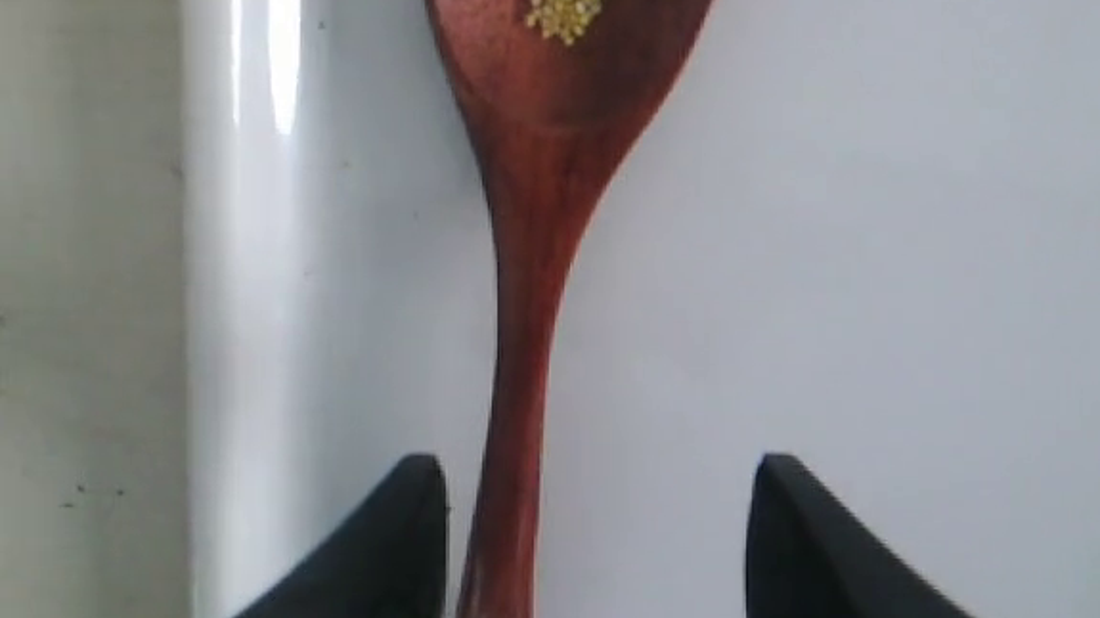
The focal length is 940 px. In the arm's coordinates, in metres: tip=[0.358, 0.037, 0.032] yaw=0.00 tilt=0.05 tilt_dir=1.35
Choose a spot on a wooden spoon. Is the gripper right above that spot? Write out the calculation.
Wooden spoon: at (555, 113)
Going straight down, the gripper lands at: (599, 390)
Error right in the picture ≈ -0.007 m
Error up in the picture ≈ 0.049 m
Picture right, in the arm's axes = (cos(yaw), sin(yaw)) = (cos(0.00), sin(0.00)) = (1.000, 0.000)
Picture up, in the arm's axes = (-sin(yaw), cos(yaw)) = (0.000, 1.000)
Move = error right * picture right + error up * picture up = -0.007 * (1.000, 0.000) + 0.049 * (0.000, 1.000) = (-0.007, 0.049) m
Target = tip + move = (0.358, 0.037) + (-0.007, 0.049) = (0.351, 0.086) m
Distance to move = sqrt((-0.007)^2 + 0.049^2) = 0.049 m
Lined up (within 0.02 m)? 0.049 >= 0.02, so no
